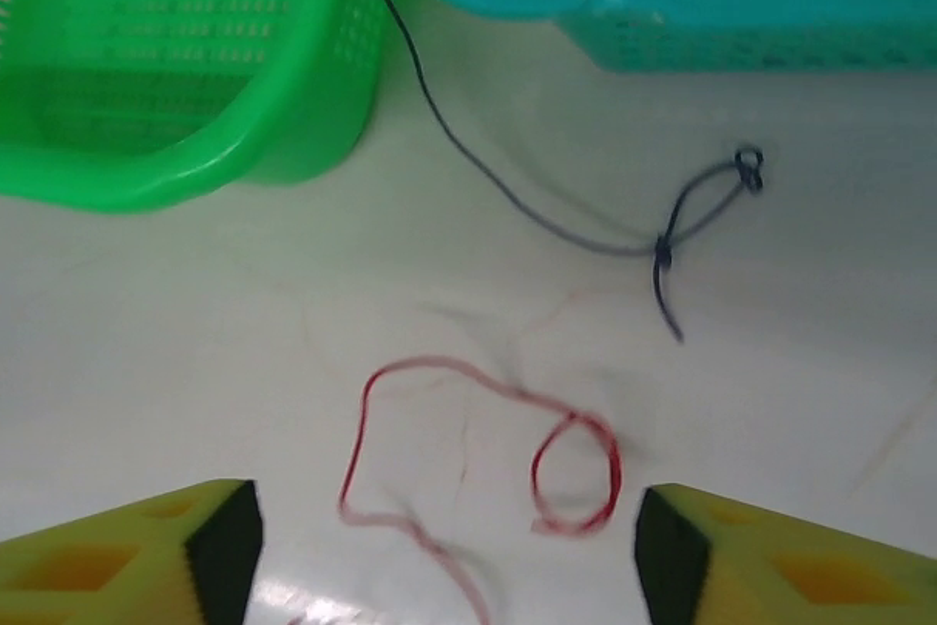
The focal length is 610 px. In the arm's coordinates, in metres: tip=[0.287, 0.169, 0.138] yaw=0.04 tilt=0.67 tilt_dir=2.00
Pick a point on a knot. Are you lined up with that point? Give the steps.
Knot: at (749, 159)
Spot straight below the gripper: (548, 443)
Offset right in the image: about 0.069 m
Offset up in the image: about 0.094 m
Image right, in the arm's axes = (cos(yaw), sin(yaw)) = (cos(0.04), sin(0.04)) = (0.999, 0.040)
Image up, in the arm's axes = (-sin(yaw), cos(yaw)) = (-0.040, 0.999)
Move = offset right * image right + offset up * image up = 0.069 * (0.999, 0.040) + 0.094 * (-0.040, 0.999) = (0.065, 0.097) m
Target = tip + move = (0.287, 0.169) + (0.065, 0.097) = (0.352, 0.266) m
Distance to move = sqrt(0.065^2 + 0.097^2) = 0.117 m
Lined up (within 0.02 m)? 0.117 >= 0.02, so no
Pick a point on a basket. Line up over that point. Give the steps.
Basket: at (119, 82)
Spot straight below the gripper: (548, 443)
Offset right in the image: about -0.197 m
Offset up in the image: about 0.159 m
Image right, in the arm's axes = (cos(yaw), sin(yaw)) = (cos(0.04), sin(0.04)) = (0.999, 0.040)
Image up, in the arm's axes = (-sin(yaw), cos(yaw)) = (-0.040, 0.999)
Move = offset right * image right + offset up * image up = -0.197 * (0.999, 0.040) + 0.159 * (-0.040, 0.999) = (-0.203, 0.151) m
Target = tip + move = (0.287, 0.169) + (-0.203, 0.151) = (0.084, 0.320) m
Distance to move = sqrt((-0.203)^2 + 0.151^2) = 0.253 m
Lined up before moving (within 0.02 m)? 0.253 >= 0.02, so no
